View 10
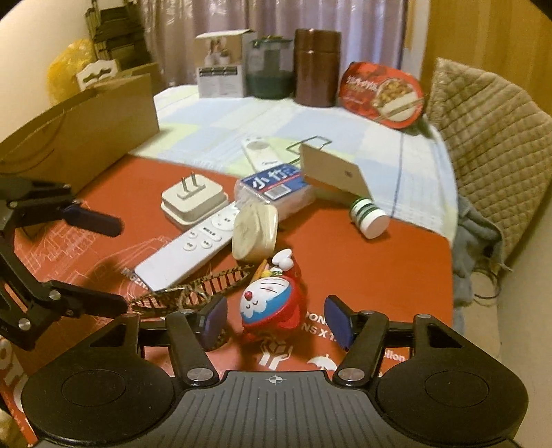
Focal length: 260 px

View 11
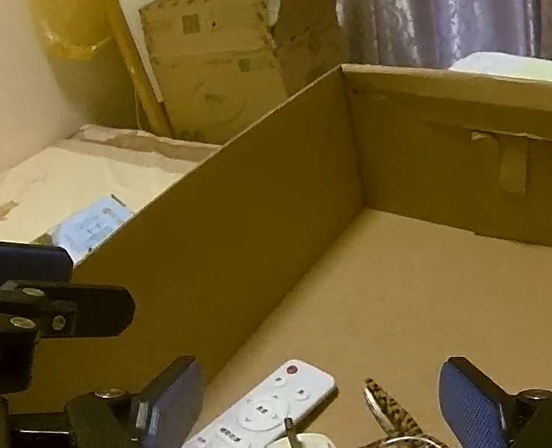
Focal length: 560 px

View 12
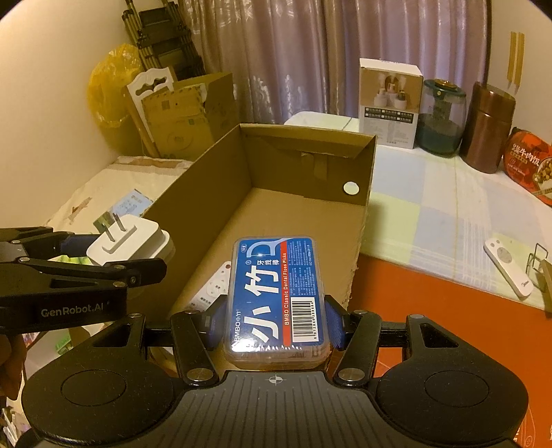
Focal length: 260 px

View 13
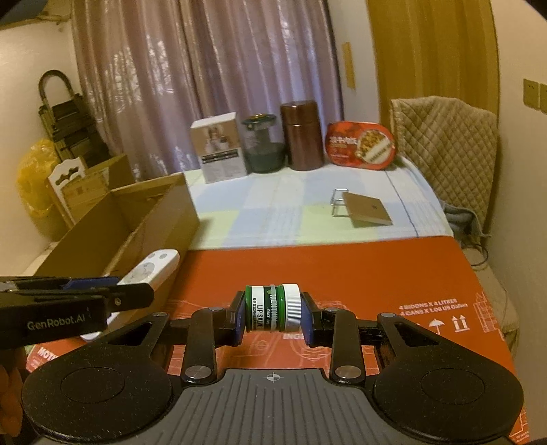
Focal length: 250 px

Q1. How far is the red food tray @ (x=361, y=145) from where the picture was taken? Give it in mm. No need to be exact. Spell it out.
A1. Six hundred forty-seven millimetres

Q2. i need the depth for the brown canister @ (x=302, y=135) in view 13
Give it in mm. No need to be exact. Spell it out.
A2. Six hundred sixty-seven millimetres

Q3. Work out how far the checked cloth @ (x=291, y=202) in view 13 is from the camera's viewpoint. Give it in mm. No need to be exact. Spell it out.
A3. Five hundred eighty-eight millimetres

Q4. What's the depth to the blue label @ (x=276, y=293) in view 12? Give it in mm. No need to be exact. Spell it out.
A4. One hundred twenty-seven millimetres

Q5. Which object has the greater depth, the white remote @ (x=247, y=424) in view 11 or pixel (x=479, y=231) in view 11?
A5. Pixel (x=479, y=231) in view 11

